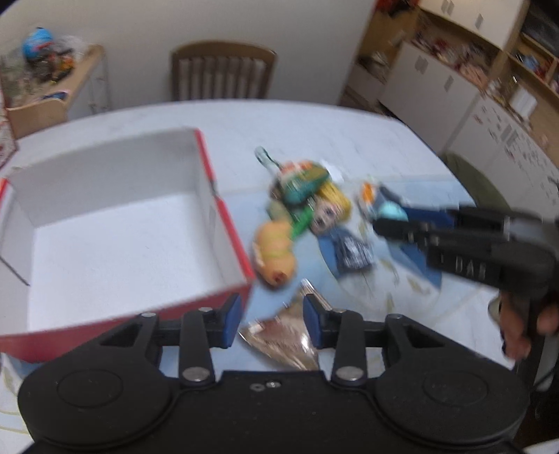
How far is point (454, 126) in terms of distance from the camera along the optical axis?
1.591 metres

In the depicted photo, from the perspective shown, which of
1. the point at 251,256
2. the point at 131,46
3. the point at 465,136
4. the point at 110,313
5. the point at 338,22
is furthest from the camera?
the point at 465,136

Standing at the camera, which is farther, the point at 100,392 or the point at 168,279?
the point at 168,279

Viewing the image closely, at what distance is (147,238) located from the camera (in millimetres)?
301

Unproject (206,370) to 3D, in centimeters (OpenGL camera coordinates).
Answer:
(-1.9, -3.5, -6.1)

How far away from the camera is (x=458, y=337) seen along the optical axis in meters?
0.339

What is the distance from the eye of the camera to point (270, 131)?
534 mm

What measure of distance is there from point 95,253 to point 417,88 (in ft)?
8.487

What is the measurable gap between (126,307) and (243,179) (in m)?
0.268

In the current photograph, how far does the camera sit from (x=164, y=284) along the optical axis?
273 millimetres

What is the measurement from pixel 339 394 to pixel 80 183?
34.7 centimetres

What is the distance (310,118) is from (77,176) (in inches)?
22.25

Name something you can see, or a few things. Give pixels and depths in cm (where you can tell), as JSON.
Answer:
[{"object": "gold foil snack bag", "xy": [285, 337], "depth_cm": 26.0}, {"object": "dark packet", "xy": [353, 250], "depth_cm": 33.8}, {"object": "red box", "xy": [224, 224]}, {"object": "orange plush toy", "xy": [276, 253], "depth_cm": 29.0}]

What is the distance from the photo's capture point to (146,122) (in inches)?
17.49

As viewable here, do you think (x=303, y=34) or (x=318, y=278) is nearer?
(x=318, y=278)

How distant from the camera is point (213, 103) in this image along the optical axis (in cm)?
55.5

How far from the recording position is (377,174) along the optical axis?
514 mm

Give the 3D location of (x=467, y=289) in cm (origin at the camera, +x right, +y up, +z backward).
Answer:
(37.5, -10.3, -39.9)
